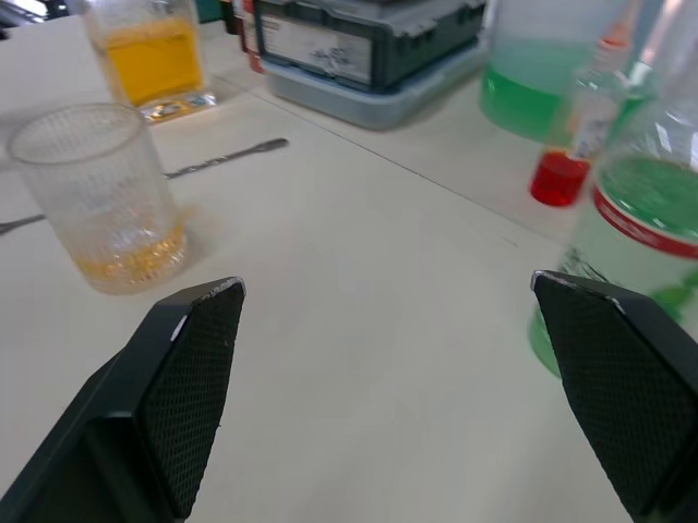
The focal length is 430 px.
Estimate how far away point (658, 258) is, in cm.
16.5
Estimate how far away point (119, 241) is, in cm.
24.4
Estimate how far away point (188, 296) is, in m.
0.080
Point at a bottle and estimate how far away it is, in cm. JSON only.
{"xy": [590, 108], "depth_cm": 28.7}
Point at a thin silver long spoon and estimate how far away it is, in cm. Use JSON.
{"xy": [275, 144], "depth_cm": 40.2}
